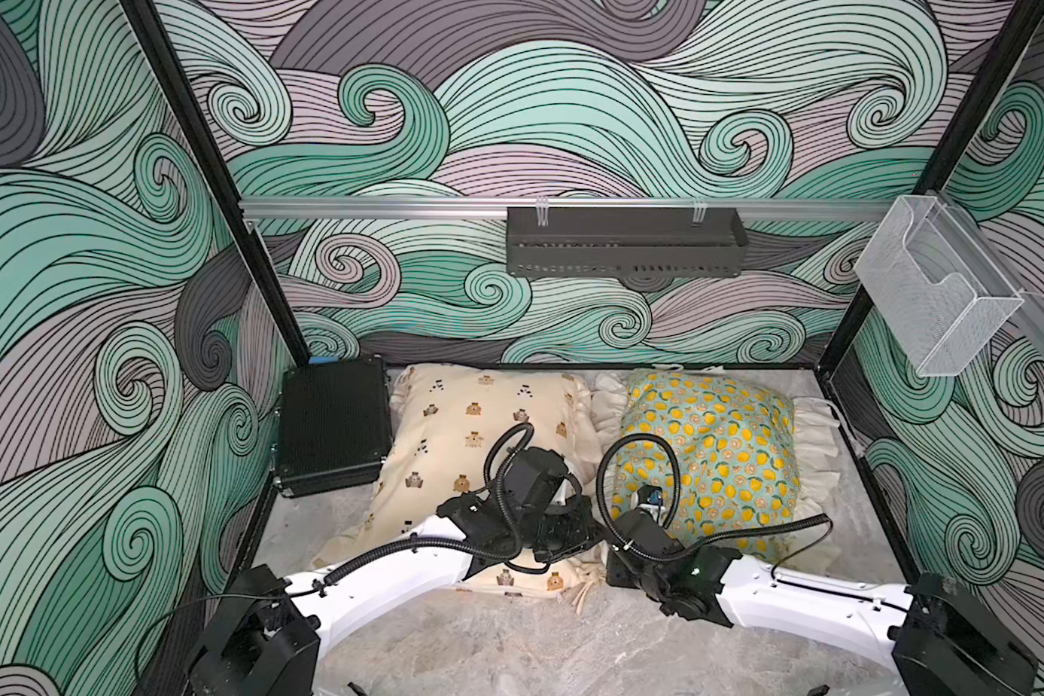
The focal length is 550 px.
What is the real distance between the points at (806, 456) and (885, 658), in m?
0.649
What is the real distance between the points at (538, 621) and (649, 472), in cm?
30.8
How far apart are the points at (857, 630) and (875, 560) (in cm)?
56.4
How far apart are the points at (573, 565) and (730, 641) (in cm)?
26.7
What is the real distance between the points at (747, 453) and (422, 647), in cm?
63.5
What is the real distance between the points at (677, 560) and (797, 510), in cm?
41.6
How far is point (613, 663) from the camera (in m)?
0.831
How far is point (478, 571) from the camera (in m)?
0.594
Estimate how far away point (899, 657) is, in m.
0.431
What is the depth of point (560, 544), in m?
0.707
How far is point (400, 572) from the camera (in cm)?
51.0
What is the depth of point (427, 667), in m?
0.828
